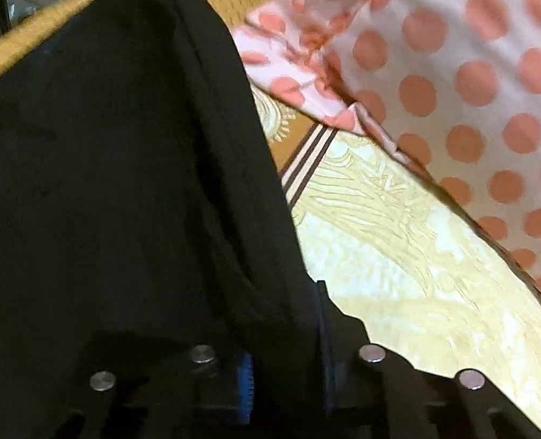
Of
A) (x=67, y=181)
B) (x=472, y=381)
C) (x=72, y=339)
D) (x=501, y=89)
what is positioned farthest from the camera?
(x=501, y=89)

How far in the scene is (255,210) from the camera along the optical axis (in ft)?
0.379

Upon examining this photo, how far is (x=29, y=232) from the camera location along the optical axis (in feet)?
0.397

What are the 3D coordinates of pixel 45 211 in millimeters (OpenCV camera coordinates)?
(-105, -3, 127)

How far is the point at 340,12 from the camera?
0.218 m

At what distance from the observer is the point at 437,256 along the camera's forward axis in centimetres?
20.0

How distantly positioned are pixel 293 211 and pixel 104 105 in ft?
0.386

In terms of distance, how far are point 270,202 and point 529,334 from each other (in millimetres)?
261

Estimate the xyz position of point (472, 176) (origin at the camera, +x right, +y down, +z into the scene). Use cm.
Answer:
(14.4, -3.0, 20.3)

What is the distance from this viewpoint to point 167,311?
0.406 feet

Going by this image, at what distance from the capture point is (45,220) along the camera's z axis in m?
0.126

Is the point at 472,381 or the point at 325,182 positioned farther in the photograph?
the point at 325,182

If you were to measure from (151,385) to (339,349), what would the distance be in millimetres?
51

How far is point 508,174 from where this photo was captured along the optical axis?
186mm

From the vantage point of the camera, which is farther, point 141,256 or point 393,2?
point 393,2

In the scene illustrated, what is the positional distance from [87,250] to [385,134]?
20.1 centimetres

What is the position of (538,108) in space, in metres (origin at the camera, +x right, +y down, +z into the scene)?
(0.168, -0.070, 0.149)

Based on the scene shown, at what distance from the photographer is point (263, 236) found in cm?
11.3

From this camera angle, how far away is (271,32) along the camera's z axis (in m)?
0.227

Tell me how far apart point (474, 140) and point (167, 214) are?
0.633 feet

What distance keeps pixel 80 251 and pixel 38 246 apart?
22 mm

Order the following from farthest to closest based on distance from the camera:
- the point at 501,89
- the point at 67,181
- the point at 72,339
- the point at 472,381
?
1. the point at 501,89
2. the point at 67,181
3. the point at 72,339
4. the point at 472,381

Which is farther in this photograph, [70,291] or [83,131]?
[83,131]
